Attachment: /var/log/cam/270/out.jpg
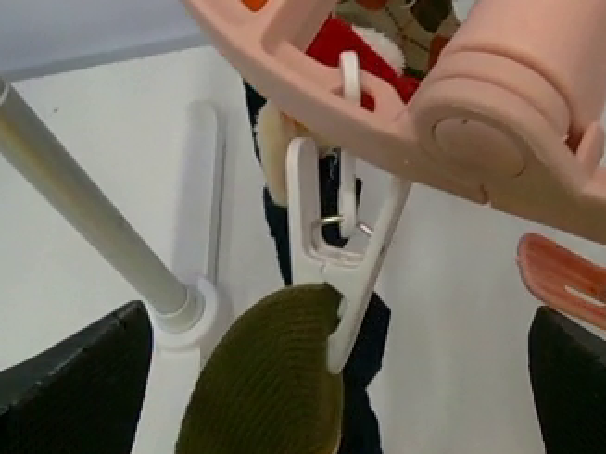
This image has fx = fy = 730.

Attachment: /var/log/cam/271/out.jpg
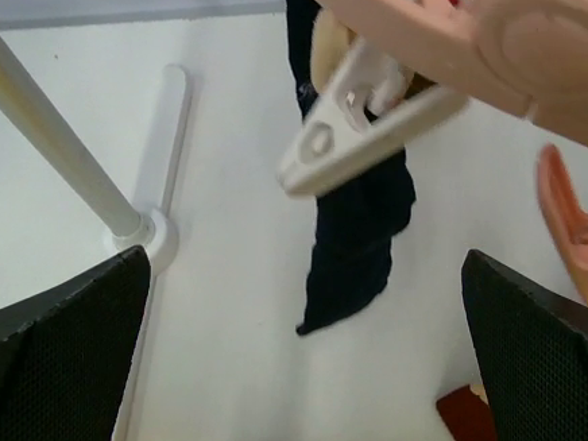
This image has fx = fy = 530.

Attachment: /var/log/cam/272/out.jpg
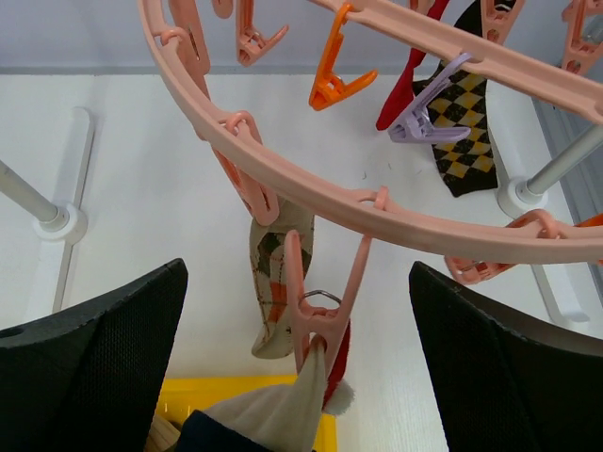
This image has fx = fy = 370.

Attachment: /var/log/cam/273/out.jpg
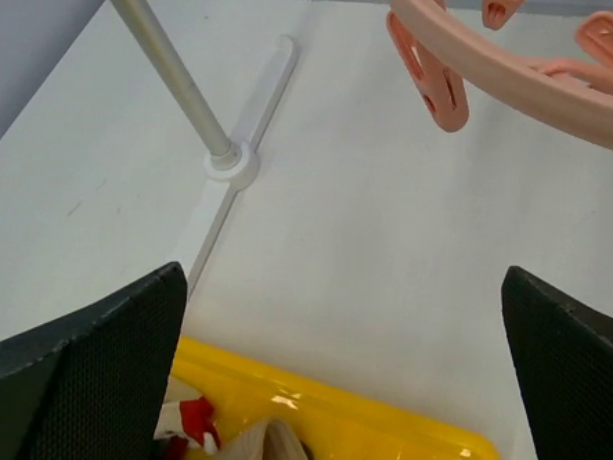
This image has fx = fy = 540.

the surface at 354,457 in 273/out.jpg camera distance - 43.8 cm.
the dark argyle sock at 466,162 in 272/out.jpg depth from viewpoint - 50.6 cm.
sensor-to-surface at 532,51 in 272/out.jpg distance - 63.2 cm.
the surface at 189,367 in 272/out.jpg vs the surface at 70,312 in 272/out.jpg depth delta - 33.6 cm.
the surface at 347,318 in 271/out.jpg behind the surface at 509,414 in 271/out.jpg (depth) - 28.4 cm.
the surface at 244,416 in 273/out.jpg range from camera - 48.1 cm.
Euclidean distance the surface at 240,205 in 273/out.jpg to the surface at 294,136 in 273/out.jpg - 10.1 cm.
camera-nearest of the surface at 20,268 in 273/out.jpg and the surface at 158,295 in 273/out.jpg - The surface at 158,295 in 273/out.jpg.
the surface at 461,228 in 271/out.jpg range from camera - 41.7 cm.
